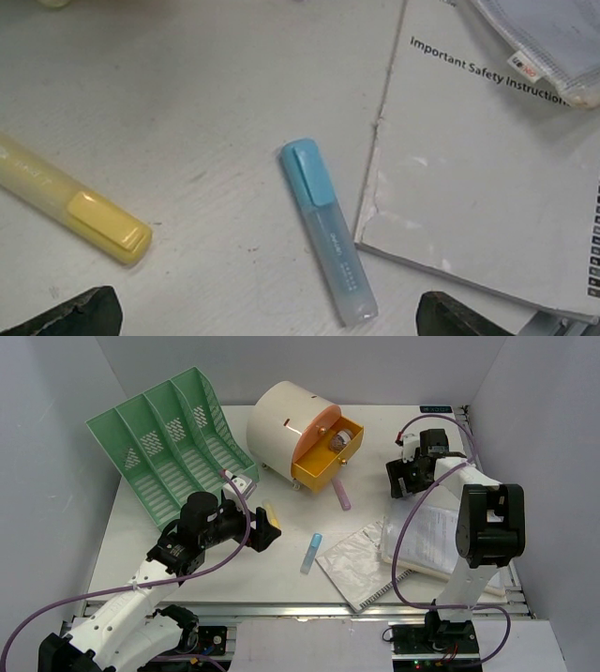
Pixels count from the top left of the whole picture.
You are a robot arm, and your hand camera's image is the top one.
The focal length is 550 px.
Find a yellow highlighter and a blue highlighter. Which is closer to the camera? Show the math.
Yellow highlighter: at (47, 187), depth: about 28.5 cm
Blue highlighter: at (327, 231), depth: about 32.8 cm
Depths: 28.5 < 32.8
Closer to the camera: yellow highlighter
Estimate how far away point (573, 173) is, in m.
0.395
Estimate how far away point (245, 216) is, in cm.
32.8
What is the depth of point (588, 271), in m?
0.375
